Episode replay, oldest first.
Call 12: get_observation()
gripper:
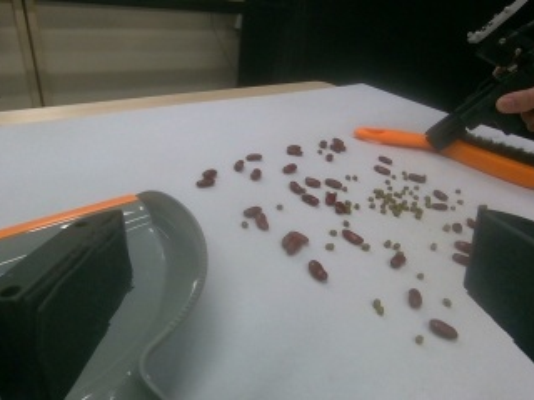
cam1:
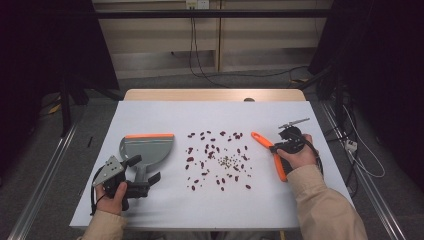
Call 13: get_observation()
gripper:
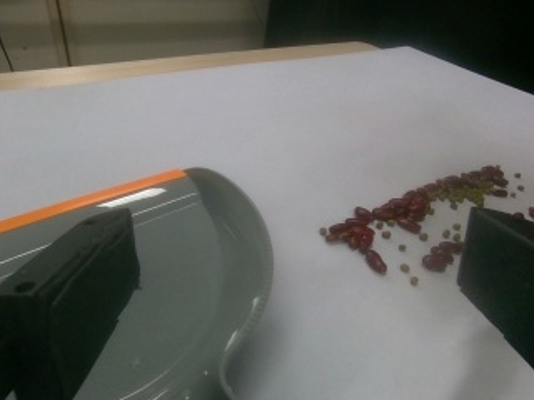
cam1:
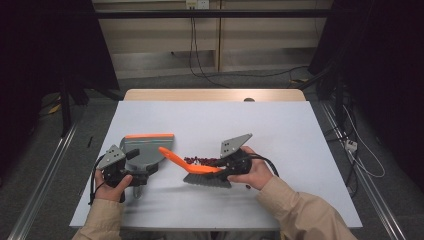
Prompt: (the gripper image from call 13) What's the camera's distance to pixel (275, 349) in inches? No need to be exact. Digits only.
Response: 7

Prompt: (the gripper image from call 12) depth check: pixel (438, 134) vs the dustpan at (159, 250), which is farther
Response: pixel (438, 134)

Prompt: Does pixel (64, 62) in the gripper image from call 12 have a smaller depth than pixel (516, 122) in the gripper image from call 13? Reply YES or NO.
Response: NO

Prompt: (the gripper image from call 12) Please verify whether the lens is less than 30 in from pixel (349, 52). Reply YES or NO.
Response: NO

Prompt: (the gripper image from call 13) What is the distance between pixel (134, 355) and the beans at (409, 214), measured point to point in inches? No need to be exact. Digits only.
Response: 8

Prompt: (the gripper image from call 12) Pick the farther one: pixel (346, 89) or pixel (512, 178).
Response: pixel (346, 89)

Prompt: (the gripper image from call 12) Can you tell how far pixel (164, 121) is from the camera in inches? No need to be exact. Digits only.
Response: 16

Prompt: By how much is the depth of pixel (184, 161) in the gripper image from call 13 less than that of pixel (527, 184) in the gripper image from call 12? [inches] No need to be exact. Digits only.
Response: 4

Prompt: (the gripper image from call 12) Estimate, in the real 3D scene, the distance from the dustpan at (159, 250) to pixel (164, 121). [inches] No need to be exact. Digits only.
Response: 9

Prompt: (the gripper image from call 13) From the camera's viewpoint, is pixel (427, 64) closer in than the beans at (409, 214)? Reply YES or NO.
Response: NO

